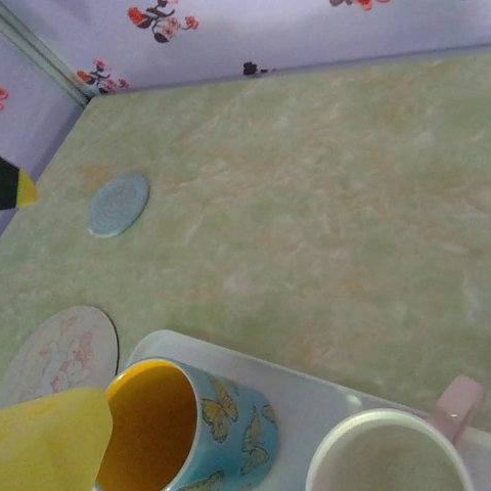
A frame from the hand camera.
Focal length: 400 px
Q1. To crop this photo so the butterfly cup located at [177, 406] is cut out but the white cup located at [382, 449] stays in, which side should be trimmed: left or right?
A1. left

Q2. When swapping the white cup located at [382, 449] and the butterfly cup located at [177, 406], which object travels toward the left of the frame: the white cup located at [382, 449] or the butterfly cup located at [177, 406]?
A2. the white cup

